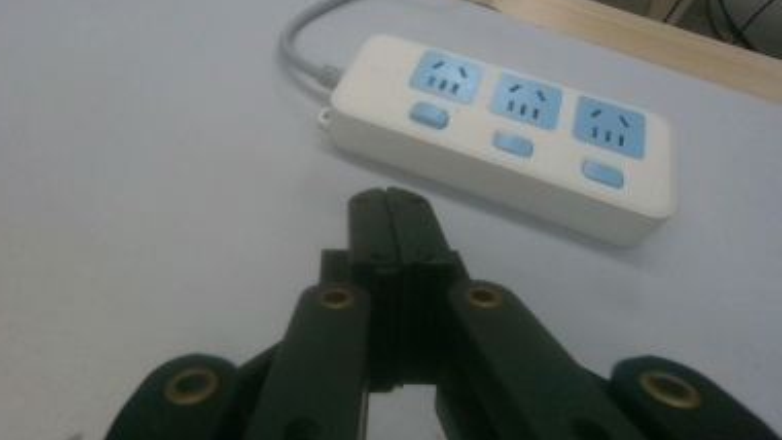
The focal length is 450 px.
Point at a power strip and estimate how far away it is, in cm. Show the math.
Position in the image: (519, 138)
Opposite edges: (345, 77), (673, 192)
Size in the image = √((673 - 345)² + (192 - 77)²) = 348 px
True size ≈ 16.3 cm
Distance from the camera = focal length × true size / size in the image = 450 × 16.3 / 348 = 21.1 cm
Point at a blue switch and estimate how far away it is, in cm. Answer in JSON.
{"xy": [597, 171], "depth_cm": 20.4}
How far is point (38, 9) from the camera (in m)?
0.300
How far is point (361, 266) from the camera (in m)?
0.082
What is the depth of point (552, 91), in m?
0.233
